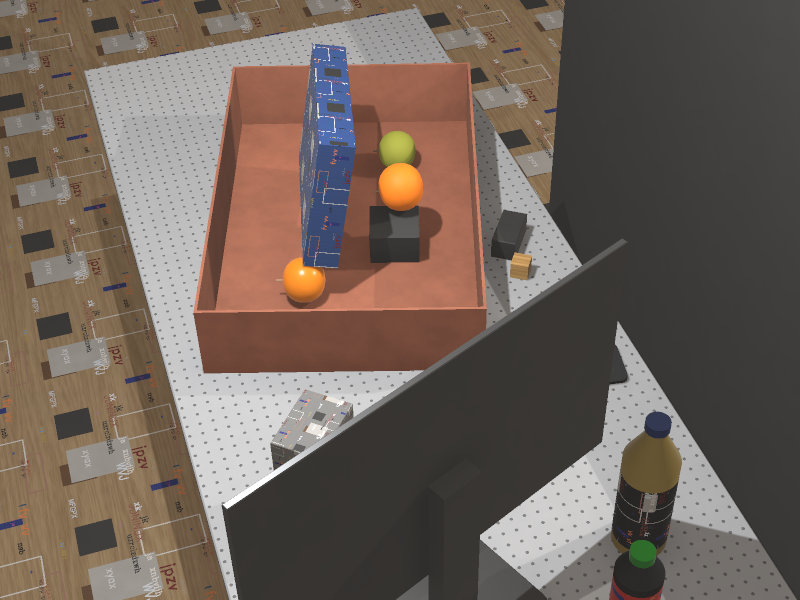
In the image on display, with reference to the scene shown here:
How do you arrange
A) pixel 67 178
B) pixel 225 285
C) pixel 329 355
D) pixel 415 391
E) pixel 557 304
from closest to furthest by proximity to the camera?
pixel 415 391, pixel 557 304, pixel 329 355, pixel 225 285, pixel 67 178

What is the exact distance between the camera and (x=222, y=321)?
183.2 cm

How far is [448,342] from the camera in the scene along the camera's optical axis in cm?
186.0

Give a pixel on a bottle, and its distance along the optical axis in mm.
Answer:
(647, 486), 1561 mm

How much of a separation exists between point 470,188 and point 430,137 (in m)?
0.155

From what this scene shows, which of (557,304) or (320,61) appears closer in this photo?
(557,304)

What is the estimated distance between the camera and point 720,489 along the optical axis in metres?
1.735

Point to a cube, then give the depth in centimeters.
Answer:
[520,266], 201.7 centimeters

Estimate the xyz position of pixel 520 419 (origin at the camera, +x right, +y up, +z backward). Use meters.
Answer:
(0.132, -0.131, -1.461)

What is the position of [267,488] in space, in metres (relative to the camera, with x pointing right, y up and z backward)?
(-0.119, -0.169, -1.194)

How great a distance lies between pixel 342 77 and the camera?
6.579ft

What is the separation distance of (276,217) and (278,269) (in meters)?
0.125

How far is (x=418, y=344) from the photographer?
73.35 inches

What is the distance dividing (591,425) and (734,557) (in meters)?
0.259

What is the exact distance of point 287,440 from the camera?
5.193 feet

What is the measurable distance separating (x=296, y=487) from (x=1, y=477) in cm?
168.9

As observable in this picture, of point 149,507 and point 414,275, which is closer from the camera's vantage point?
point 414,275

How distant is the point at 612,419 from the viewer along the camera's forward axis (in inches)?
71.87

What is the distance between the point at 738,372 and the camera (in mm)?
2350
